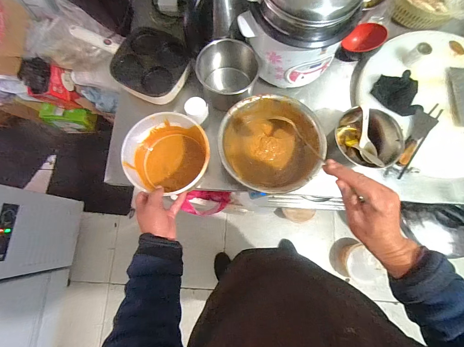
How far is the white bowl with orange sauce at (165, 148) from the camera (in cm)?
57.4
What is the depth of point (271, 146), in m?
0.531
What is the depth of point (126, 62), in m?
0.634
